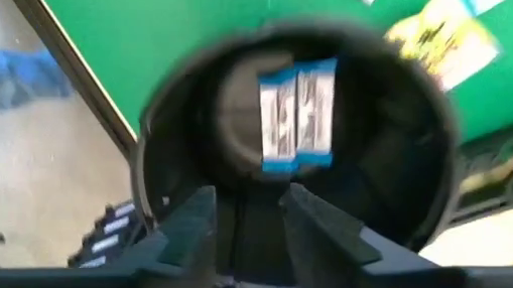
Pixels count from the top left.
the black bucket near (369,153) distance along gripper axis = 15.1 cm
the black bucket near (369,153) offset from gripper (L/R) = right by 10.9 cm
